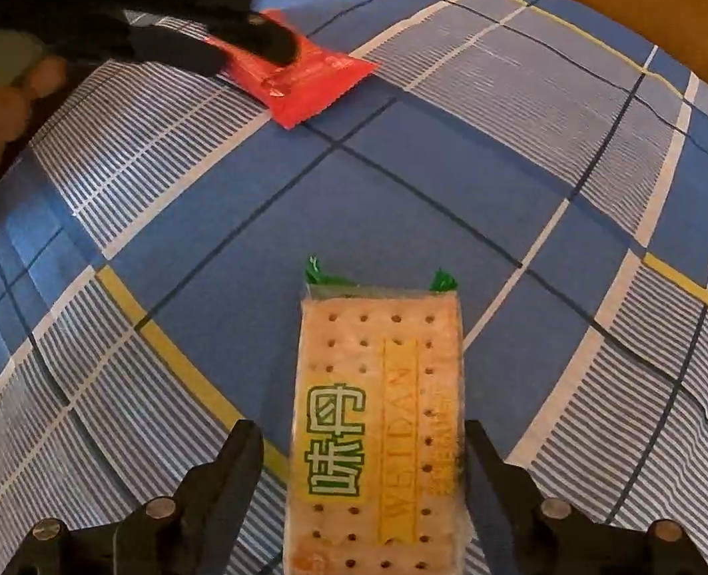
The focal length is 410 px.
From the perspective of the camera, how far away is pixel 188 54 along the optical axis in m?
0.167

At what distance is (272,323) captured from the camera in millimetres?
143

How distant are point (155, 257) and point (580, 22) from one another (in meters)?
0.319

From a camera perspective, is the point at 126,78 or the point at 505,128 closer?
the point at 505,128

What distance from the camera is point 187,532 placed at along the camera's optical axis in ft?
0.212

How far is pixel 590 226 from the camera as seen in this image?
0.503 ft

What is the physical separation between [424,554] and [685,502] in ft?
0.373

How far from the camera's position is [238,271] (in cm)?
15.2

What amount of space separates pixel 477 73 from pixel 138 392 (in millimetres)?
221

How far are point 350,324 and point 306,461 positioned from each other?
0.041 m

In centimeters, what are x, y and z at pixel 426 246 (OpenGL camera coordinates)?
(2.7, 1.5, -15.3)

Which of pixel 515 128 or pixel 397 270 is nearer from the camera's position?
pixel 397 270

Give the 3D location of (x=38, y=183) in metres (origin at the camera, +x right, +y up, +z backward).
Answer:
(-0.182, 0.064, -0.180)

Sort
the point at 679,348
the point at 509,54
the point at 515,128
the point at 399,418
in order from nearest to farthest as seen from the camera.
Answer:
the point at 399,418 < the point at 679,348 < the point at 515,128 < the point at 509,54

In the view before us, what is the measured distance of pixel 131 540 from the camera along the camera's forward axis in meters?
0.058

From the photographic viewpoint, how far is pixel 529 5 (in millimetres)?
229

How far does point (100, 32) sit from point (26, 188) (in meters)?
0.110

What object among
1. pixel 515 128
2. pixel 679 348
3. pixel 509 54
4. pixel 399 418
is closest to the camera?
pixel 399 418

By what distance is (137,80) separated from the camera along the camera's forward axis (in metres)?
0.209

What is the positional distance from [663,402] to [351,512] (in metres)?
0.125

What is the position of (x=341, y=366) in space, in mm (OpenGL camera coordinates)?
(-4, -22, -114)

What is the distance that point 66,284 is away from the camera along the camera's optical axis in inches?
6.01

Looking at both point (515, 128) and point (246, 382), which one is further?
point (515, 128)
